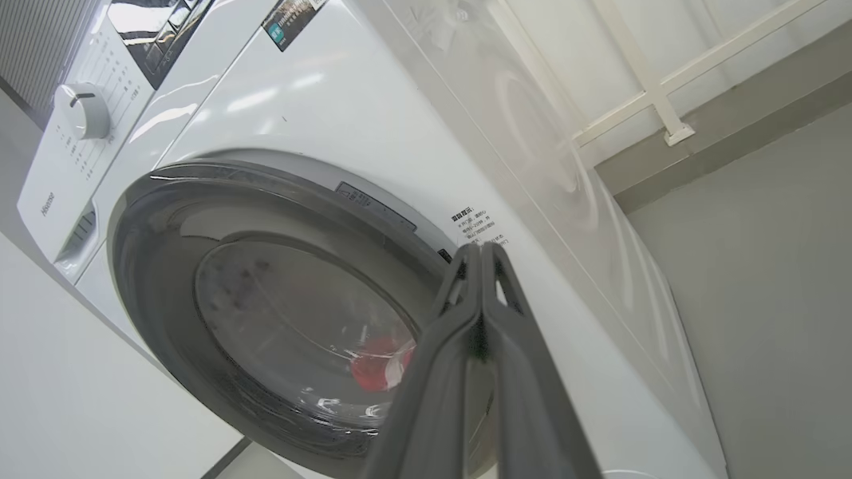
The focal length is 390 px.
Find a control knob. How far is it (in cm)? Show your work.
Position in the image: (82, 111)
Opposite edges: (79, 83), (84, 139)
Span in the image = √((84 − 79)² + (139 − 83)²) = 56 px
Real span ≈ 5.2 cm
Depth = focal length × real span / span in the image = 390 × 5.2 / 56 = 36.2 cm
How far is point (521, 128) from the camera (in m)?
0.46
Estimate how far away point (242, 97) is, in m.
0.33
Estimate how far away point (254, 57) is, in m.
0.31
